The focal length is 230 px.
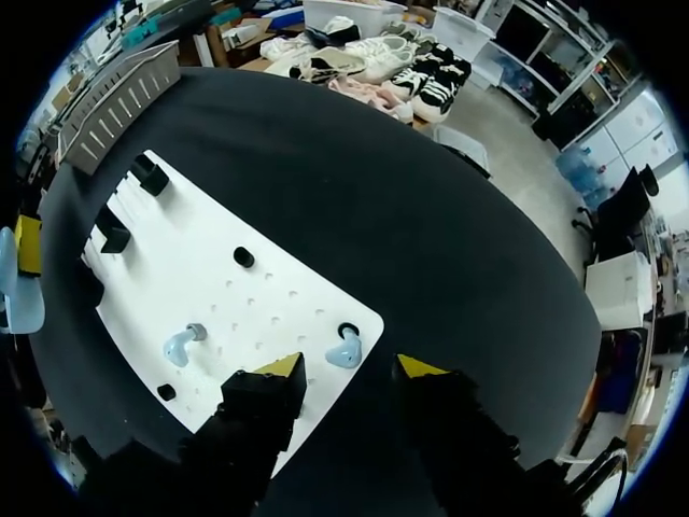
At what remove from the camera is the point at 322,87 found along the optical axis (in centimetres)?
19.3

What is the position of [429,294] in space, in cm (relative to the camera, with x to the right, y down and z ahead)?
(5.8, 1.7, 15.7)

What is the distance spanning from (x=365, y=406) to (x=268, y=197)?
0.543 feet

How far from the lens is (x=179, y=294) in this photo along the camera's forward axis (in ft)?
0.42

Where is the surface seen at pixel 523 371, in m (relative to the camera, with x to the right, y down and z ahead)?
(0.167, 0.096, 0.154)

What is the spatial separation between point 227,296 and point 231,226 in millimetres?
49

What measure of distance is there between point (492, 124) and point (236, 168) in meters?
2.10

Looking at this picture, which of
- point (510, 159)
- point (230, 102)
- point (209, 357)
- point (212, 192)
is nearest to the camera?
point (209, 357)

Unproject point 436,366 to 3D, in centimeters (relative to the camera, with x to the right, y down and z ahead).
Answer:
(6.3, 7.0, 14.6)

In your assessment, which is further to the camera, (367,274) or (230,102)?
(230,102)

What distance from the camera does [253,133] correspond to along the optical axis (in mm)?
169

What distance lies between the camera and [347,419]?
0.13m

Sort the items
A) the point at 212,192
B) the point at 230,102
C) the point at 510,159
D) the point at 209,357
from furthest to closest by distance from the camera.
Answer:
the point at 510,159, the point at 230,102, the point at 212,192, the point at 209,357

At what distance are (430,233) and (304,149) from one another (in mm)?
125

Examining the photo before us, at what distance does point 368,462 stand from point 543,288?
0.23 meters

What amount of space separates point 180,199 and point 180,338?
0.11 metres

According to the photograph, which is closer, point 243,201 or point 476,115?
point 243,201

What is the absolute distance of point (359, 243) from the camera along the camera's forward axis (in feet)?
0.52

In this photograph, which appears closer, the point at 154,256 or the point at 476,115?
the point at 154,256

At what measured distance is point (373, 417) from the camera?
0.438 ft

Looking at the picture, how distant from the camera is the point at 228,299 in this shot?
132 millimetres

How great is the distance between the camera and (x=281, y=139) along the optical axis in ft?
0.56

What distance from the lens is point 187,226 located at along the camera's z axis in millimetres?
138
